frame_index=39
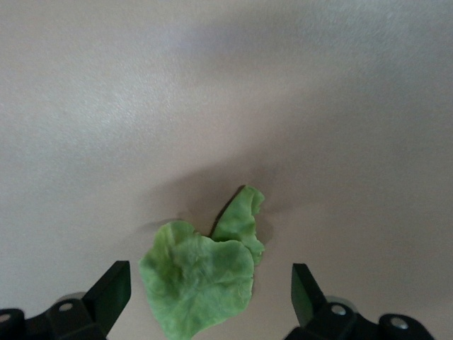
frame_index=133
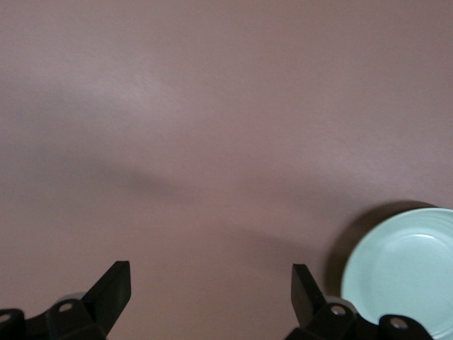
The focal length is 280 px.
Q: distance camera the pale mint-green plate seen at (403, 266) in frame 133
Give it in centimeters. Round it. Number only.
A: 34
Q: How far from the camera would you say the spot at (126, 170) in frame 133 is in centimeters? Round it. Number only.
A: 34
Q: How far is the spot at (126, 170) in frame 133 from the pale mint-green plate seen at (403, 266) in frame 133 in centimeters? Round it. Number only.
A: 36
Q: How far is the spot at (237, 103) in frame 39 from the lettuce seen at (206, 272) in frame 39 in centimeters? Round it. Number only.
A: 12
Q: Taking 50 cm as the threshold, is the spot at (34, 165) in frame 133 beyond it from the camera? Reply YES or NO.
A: NO.
